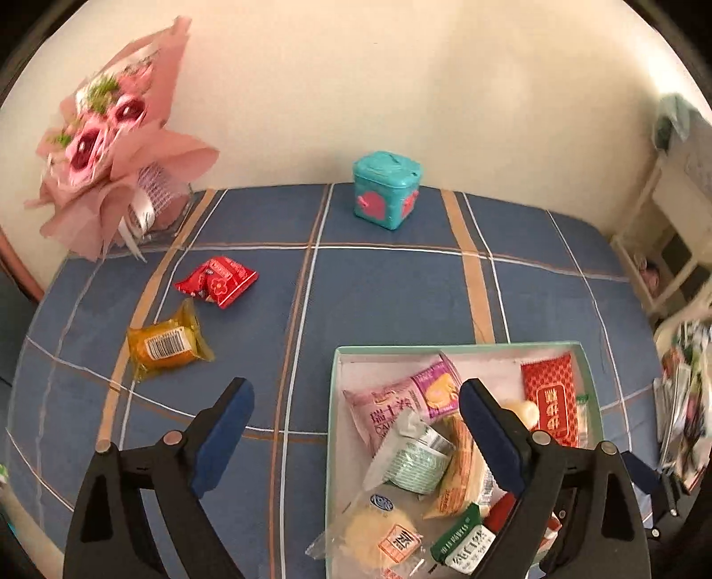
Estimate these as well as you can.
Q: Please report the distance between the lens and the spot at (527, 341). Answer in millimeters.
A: approx. 278mm
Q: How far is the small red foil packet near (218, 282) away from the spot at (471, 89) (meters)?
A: approx. 0.436m
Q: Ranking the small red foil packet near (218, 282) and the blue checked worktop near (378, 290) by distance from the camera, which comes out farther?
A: the blue checked worktop
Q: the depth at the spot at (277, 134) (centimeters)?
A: approx. 36.5cm
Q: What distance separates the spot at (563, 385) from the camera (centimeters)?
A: approx. 21.1cm
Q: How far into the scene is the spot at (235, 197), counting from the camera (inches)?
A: approx. 16.6in
